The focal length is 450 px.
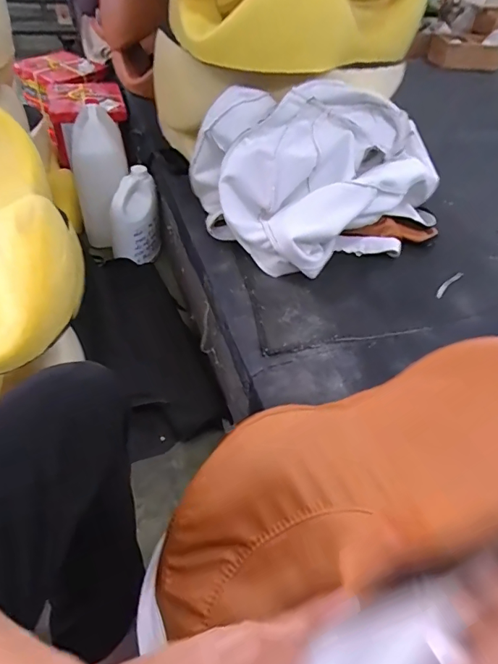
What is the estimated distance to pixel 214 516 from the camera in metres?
0.484

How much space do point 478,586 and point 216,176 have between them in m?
0.955

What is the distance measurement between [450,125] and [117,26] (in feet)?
3.902

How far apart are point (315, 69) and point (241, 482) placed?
95.2 centimetres

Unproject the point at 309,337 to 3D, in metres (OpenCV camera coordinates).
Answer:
(0.113, 0.010, 0.839)

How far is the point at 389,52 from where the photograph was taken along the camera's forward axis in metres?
1.051

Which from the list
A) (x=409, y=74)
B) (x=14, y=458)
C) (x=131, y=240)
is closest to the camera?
(x=14, y=458)

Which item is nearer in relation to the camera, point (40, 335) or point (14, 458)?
point (14, 458)

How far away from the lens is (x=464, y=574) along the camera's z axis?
8.06 inches

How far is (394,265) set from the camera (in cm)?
99.6

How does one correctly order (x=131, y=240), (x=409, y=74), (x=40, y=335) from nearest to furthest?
(x=40, y=335) < (x=131, y=240) < (x=409, y=74)

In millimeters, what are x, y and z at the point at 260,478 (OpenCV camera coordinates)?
(13, 162, 494)

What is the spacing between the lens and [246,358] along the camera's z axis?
2.636 ft

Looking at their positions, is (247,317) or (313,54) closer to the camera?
(247,317)

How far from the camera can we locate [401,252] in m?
1.008

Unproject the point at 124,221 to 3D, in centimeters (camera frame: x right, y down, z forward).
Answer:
(-35.1, -31.2, 126.4)

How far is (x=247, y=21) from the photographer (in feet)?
2.882

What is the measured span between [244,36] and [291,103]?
173mm

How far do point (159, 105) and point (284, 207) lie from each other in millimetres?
585

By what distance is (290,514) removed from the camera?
0.489 metres

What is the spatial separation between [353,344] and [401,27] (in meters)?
0.745

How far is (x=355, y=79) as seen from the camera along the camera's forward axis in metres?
0.998
